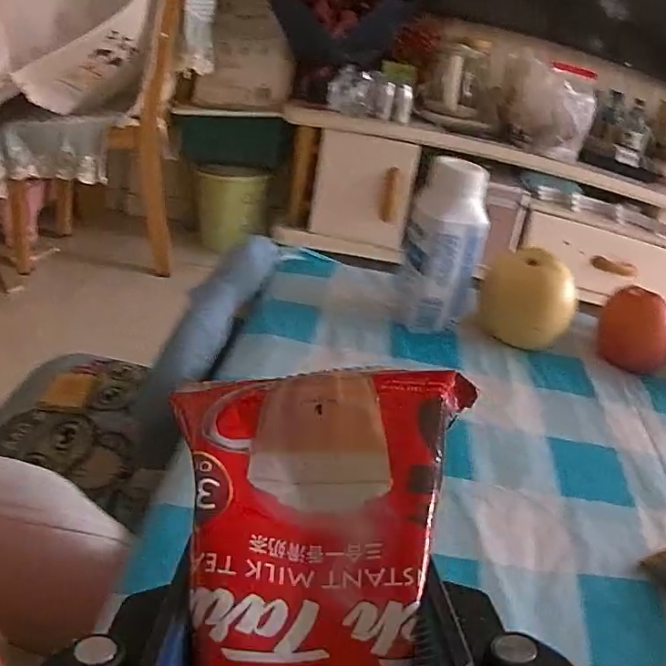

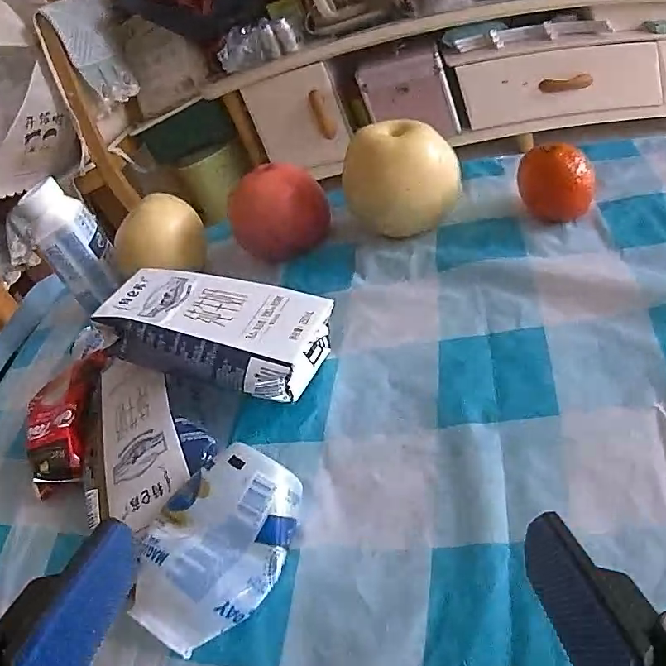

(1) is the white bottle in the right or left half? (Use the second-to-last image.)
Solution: right
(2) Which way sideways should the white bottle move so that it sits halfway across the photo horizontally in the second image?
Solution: right
